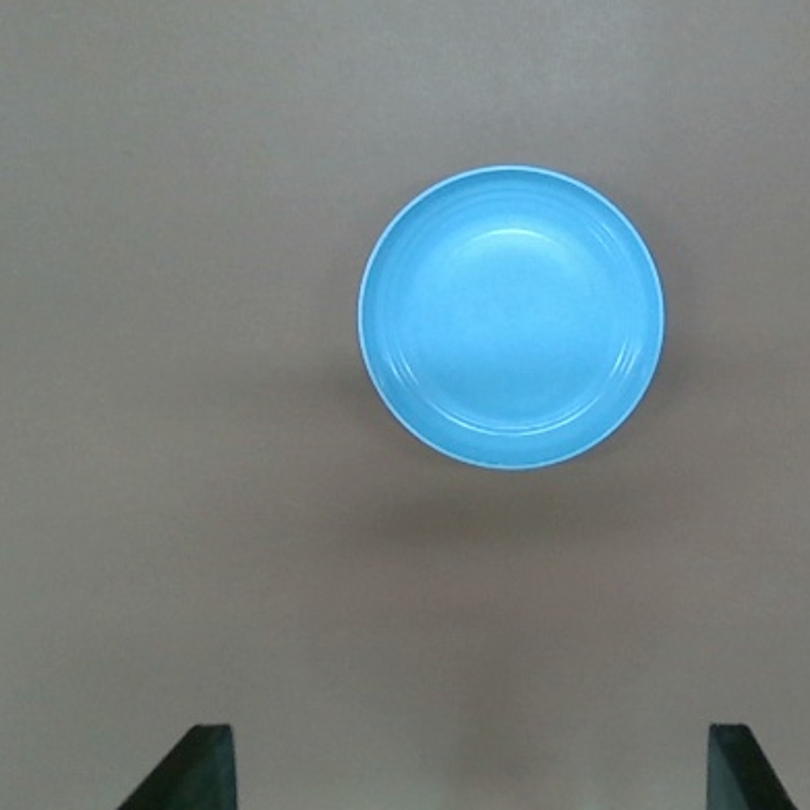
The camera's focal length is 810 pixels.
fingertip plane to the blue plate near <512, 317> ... 0.381 metres
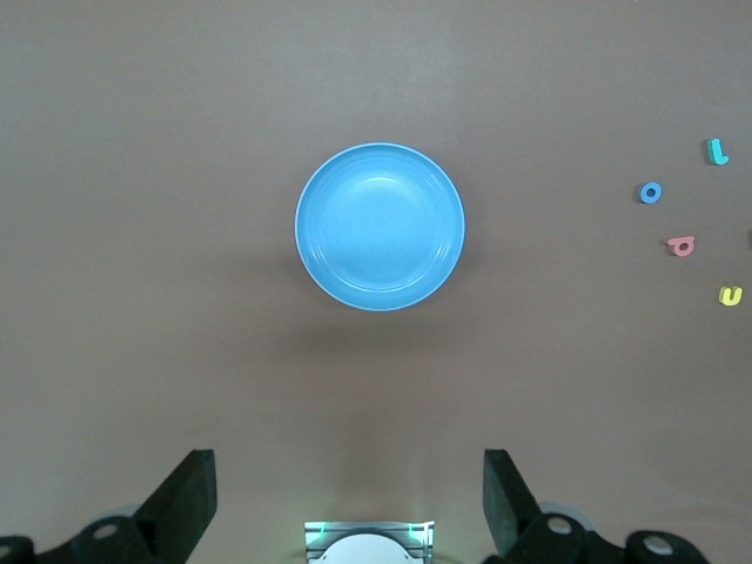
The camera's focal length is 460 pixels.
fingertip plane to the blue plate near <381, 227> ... 0.392 metres
